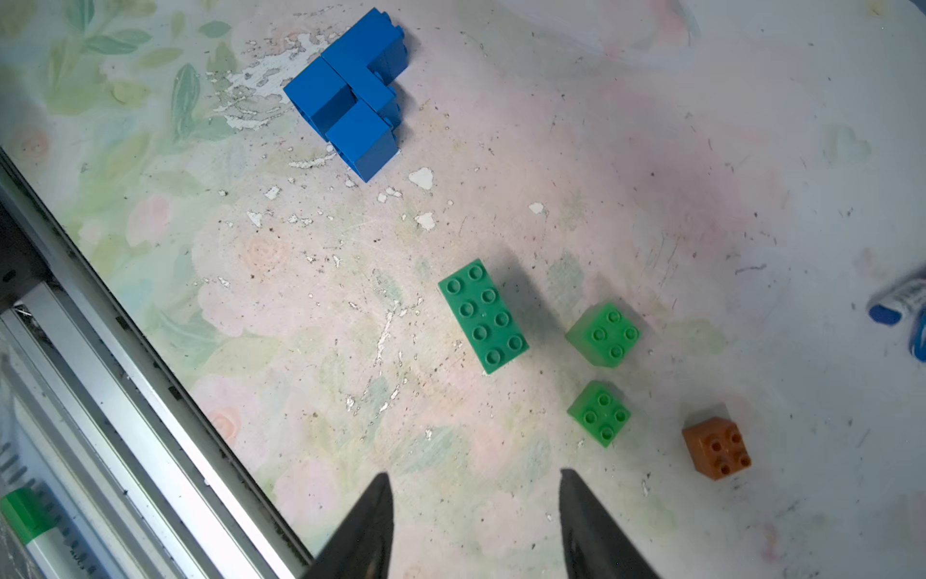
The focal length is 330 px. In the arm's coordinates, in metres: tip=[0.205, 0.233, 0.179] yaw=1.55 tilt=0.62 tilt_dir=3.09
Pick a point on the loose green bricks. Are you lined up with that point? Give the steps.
Loose green bricks: pixel (483, 316)
Going straight down, the gripper lands at: (464, 401)
Error right in the image ≈ 0.011 m
Error up in the image ≈ 0.056 m
Image right, in the arm's axes = (cos(yaw), sin(yaw)) = (cos(1.55), sin(1.55)) = (0.021, 1.000)
Image up, in the arm's axes = (-sin(yaw), cos(yaw)) = (-1.000, 0.021)
Move = error right * image right + error up * image up = 0.011 * (0.021, 1.000) + 0.056 * (-1.000, 0.021) = (-0.056, 0.012) m
Target = tip + move = (0.205, 0.233) + (-0.056, 0.012) = (0.149, 0.245) m
Distance to move = sqrt((-0.056)^2 + 0.012^2) = 0.057 m
Lined up (within 0.02 m)? 0.057 >= 0.02, so no
